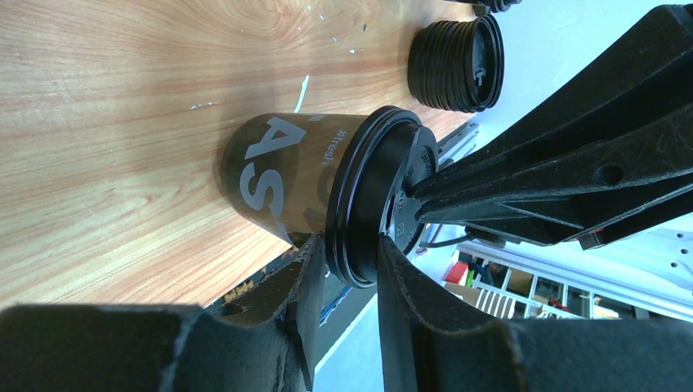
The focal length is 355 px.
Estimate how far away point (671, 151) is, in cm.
12.1
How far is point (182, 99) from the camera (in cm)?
16.7
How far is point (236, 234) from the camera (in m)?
0.220
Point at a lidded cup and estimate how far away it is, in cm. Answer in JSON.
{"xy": [286, 173], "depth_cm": 16.1}
